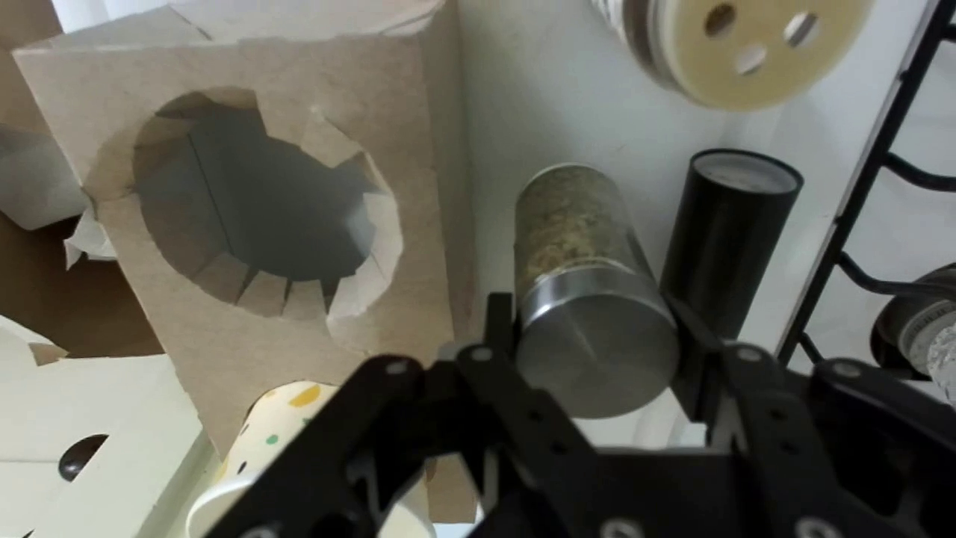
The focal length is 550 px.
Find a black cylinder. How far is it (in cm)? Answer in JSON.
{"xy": [728, 246], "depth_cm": 21.4}
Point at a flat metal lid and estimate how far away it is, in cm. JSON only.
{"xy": [597, 356], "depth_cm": 14.8}
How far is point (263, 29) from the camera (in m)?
0.152
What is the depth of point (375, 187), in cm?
16.5
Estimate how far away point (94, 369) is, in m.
0.724
